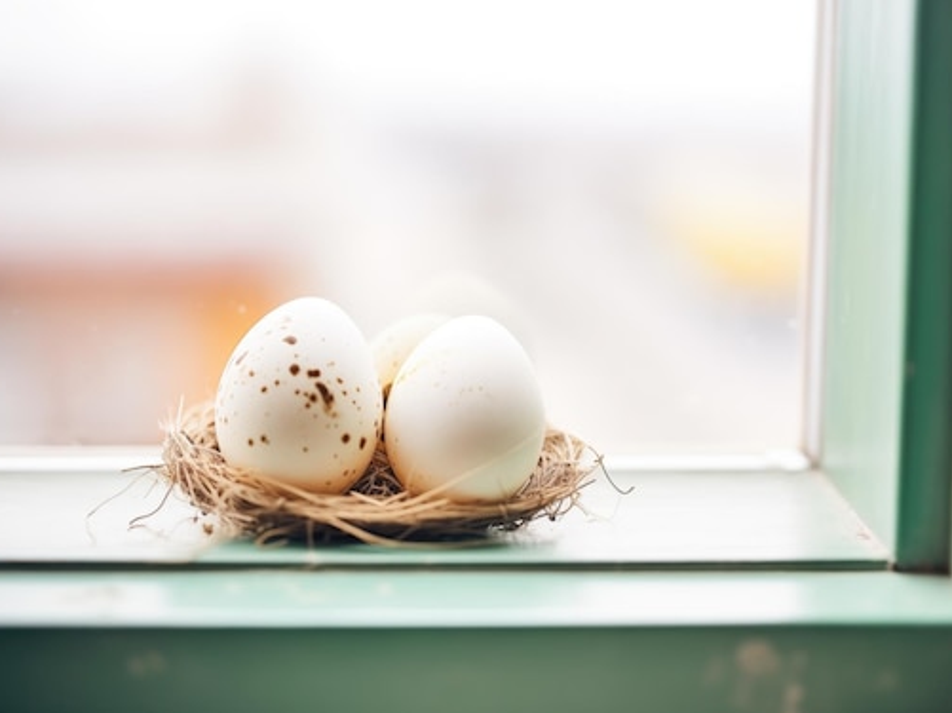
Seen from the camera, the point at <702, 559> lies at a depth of 358 millimetres.
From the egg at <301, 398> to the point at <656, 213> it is 123 millimetres.
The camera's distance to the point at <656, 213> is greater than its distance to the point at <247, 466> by 70 millimetres.
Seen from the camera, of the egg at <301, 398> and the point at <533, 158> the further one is the point at <533, 158>.
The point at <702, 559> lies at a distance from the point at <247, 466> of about 105 millimetres.
